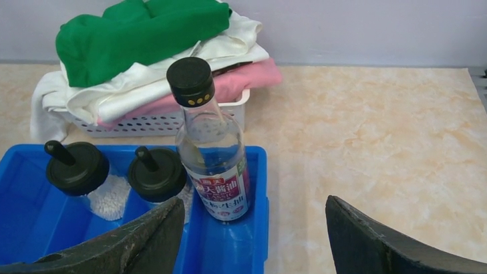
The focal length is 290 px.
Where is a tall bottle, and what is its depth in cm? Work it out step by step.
Pixel: (210, 144)
Edge pixels: (176, 143), (242, 134)
Span in pixels = sqrt((242 - 176)^2 + (143 - 134)^2) = 67 px
True span: about 6.1 cm
Depth = focal length * true span / span in pixels = 290 * 6.1 / 67 = 26.4 cm
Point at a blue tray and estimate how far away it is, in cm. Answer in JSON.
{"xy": [27, 230], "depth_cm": 40.2}
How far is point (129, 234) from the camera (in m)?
0.09
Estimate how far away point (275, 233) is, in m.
0.40
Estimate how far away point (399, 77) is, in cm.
54.0
